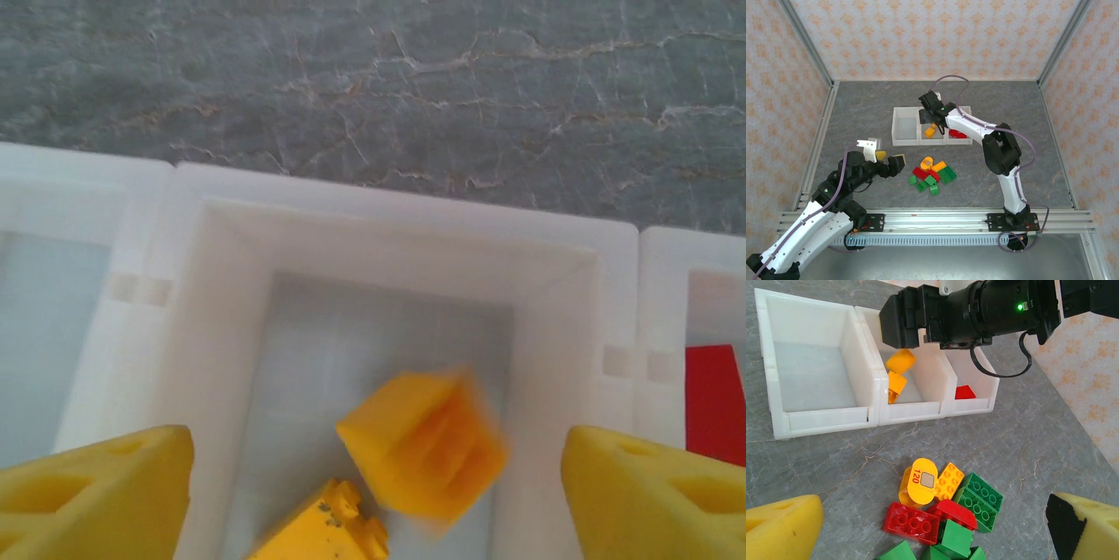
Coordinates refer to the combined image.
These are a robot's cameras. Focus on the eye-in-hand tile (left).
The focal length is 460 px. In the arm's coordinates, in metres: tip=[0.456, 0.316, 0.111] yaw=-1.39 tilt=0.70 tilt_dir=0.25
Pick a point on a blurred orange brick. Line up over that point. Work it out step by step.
Blurred orange brick: at (426, 450)
Spot straight below the gripper: (387, 432)
Offset right in the image ≈ 0.011 m
Offset up in the image ≈ -0.005 m
Image right, in the arm's axes = (cos(yaw), sin(yaw)) = (cos(-1.39), sin(-1.39)) = (0.180, -0.984)
Image up, in the arm's axes = (-sin(yaw), cos(yaw)) = (0.984, 0.180)
Move = offset right × image right + offset up × image up = 0.011 × (0.180, -0.984) + (-0.005) × (0.984, 0.180) = (-0.003, -0.012) m
New position = tip + move = (0.456, 0.316) + (-0.003, -0.012) = (0.453, 0.304) m
Length of the move = √((-0.003)² + (-0.012)²) = 0.012 m
Already lined up (within 0.02 m)? 0.012 < 0.02, so yes
